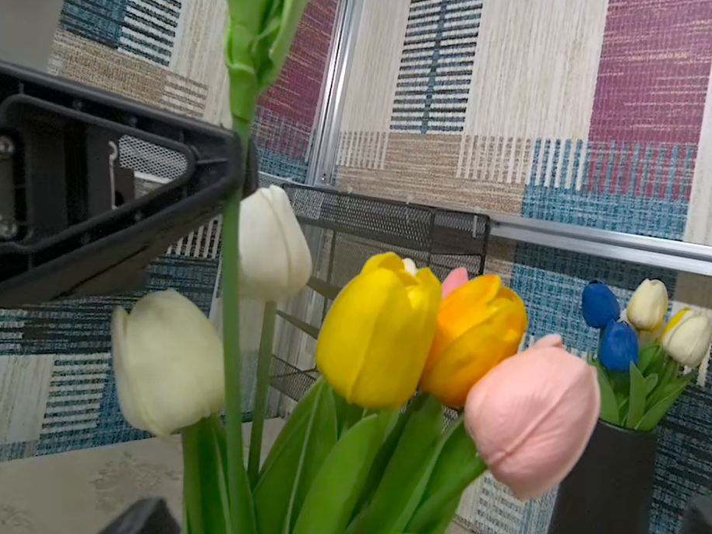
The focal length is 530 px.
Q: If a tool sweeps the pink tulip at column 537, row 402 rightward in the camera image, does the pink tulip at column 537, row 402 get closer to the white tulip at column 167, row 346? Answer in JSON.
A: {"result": "no"}
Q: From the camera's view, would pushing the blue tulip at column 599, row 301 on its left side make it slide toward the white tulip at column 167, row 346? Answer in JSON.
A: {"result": "no"}
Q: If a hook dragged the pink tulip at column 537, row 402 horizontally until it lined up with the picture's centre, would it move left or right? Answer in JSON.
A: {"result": "left"}
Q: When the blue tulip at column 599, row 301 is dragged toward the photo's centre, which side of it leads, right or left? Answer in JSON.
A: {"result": "left"}
